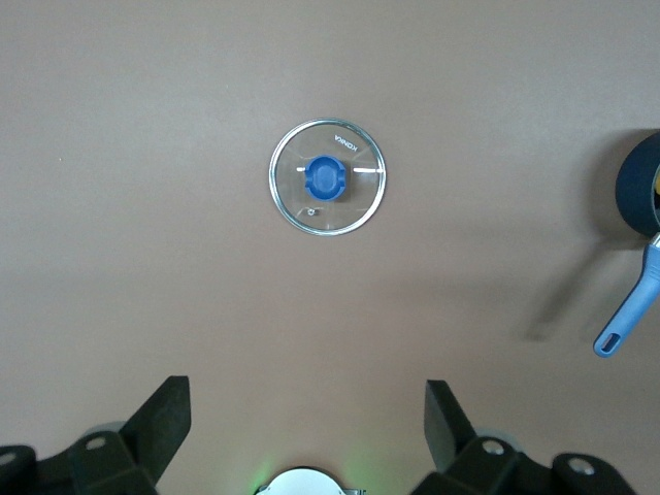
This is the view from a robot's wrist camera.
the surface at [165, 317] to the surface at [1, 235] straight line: 12 inches
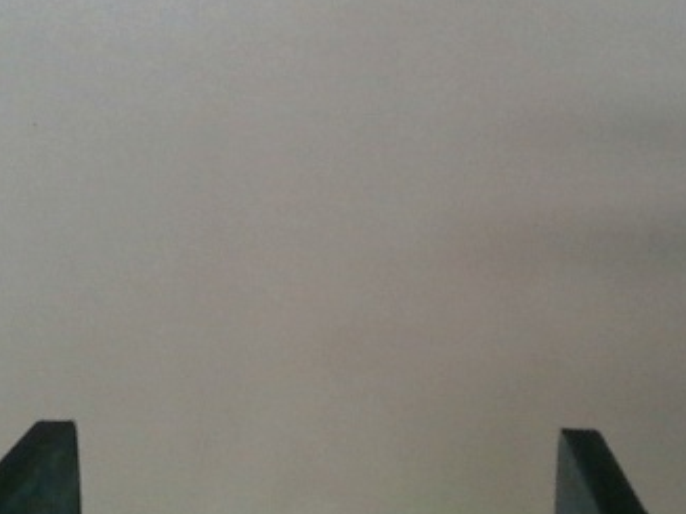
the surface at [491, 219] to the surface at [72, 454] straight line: 20 inches
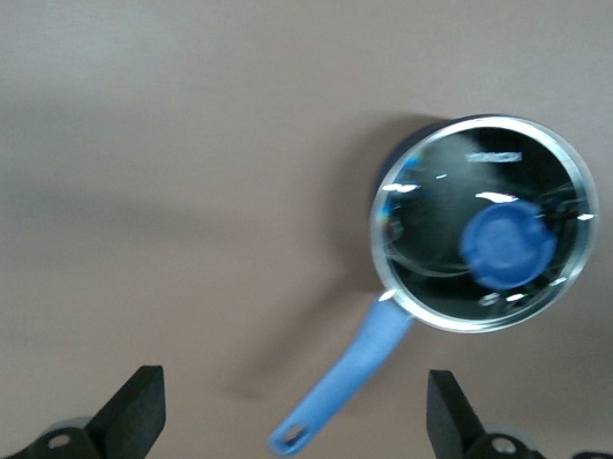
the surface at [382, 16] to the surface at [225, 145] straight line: 7 inches
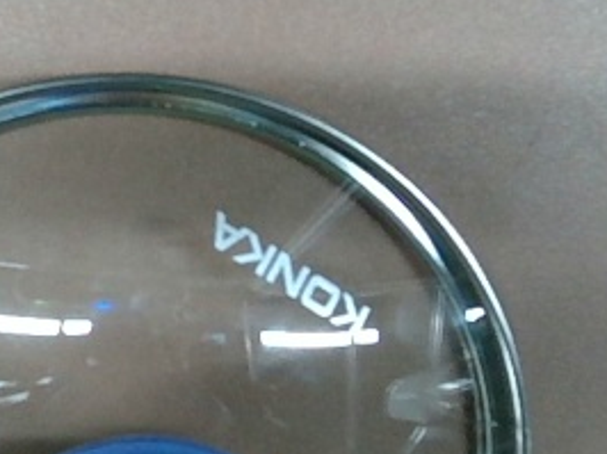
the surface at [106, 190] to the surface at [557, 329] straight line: 4 inches
